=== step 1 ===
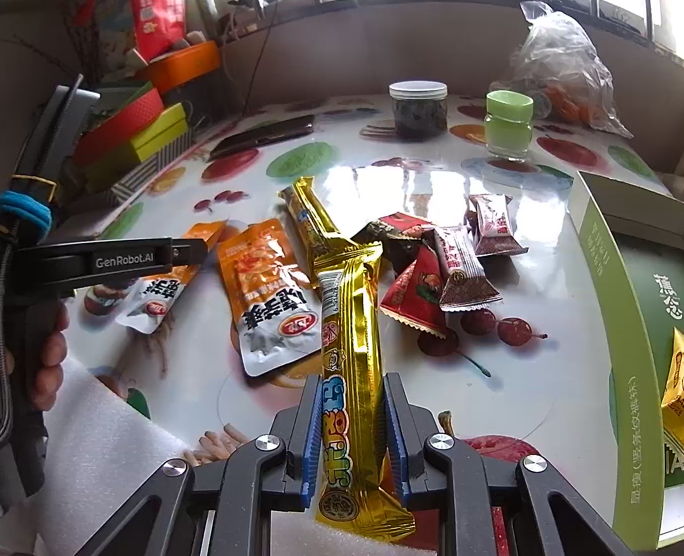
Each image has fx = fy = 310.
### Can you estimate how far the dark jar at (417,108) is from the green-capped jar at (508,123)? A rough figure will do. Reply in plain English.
approx 11 cm

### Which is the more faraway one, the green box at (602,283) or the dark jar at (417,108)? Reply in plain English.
The dark jar is further away.

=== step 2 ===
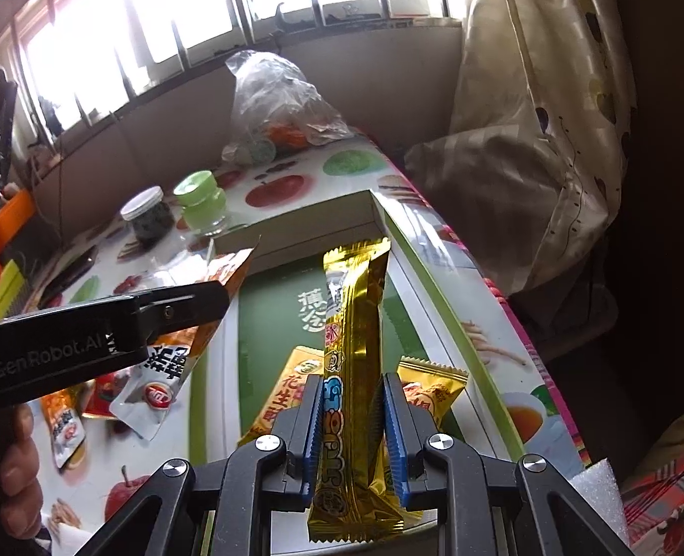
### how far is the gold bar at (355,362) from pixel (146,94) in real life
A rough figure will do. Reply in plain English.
Estimated: 70 cm.

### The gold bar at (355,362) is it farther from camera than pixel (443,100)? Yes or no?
No.

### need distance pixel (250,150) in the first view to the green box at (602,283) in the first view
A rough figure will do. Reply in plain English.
Close to 43 cm.

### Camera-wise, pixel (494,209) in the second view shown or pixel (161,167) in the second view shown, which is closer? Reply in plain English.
Pixel (494,209) in the second view shown sits closer.

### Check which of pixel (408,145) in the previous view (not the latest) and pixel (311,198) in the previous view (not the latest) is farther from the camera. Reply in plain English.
Pixel (408,145) in the previous view (not the latest) is farther.

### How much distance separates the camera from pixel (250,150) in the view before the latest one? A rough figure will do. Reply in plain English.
I'd say 40 cm.

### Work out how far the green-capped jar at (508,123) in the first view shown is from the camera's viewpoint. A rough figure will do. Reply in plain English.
That's 25 cm.

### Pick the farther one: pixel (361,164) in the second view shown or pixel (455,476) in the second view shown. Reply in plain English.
The farther one is pixel (361,164) in the second view shown.

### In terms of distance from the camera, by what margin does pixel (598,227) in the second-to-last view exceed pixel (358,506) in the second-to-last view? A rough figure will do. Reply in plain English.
6 cm.

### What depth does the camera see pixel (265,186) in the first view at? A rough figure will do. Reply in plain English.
Looks like 30 cm.

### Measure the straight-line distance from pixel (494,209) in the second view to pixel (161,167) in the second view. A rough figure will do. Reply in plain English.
It's about 67 cm.

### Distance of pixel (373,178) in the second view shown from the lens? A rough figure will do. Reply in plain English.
The depth is 35 cm.

